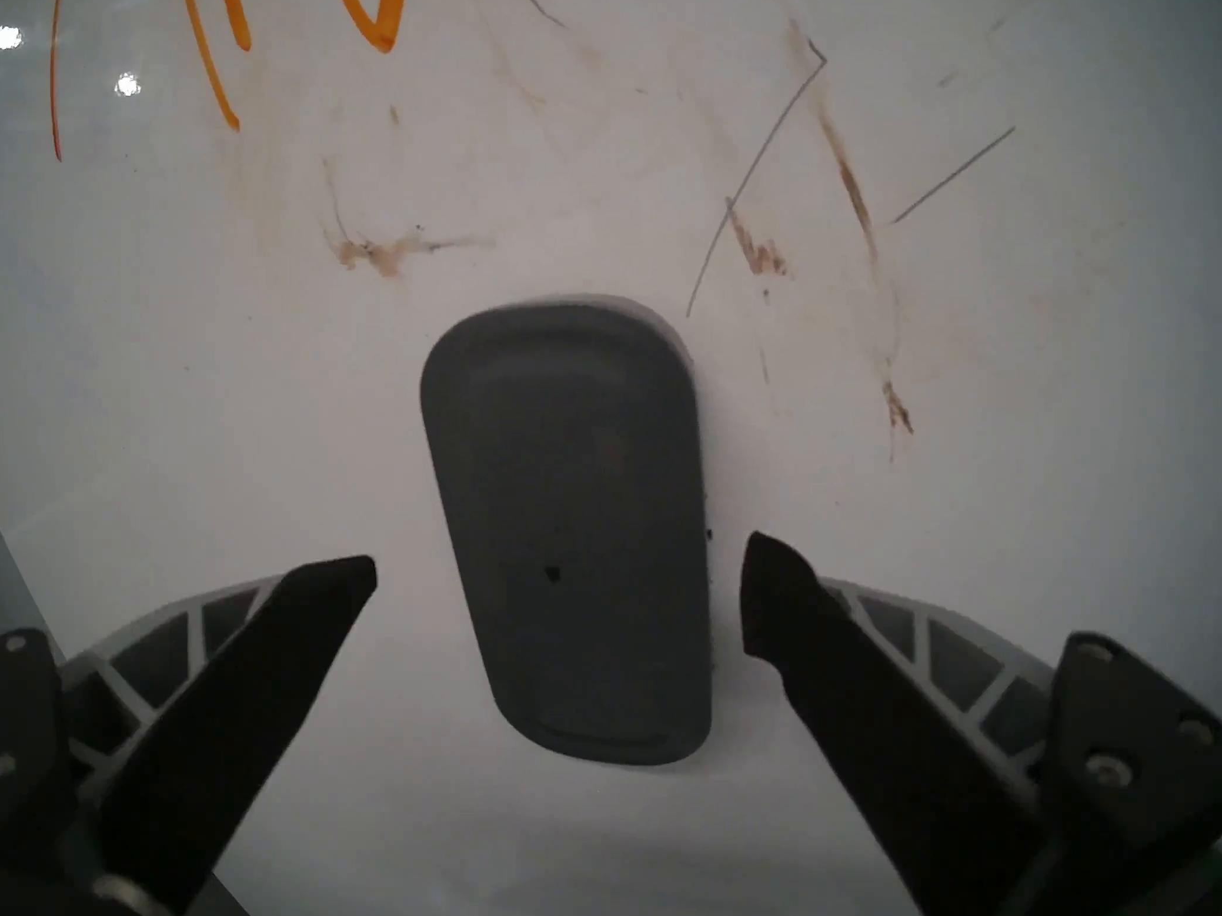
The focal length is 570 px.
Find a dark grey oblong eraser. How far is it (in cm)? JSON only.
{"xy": [560, 415], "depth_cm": 11.4}
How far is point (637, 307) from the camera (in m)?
0.124
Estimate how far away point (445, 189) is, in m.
0.125
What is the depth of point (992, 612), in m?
0.126
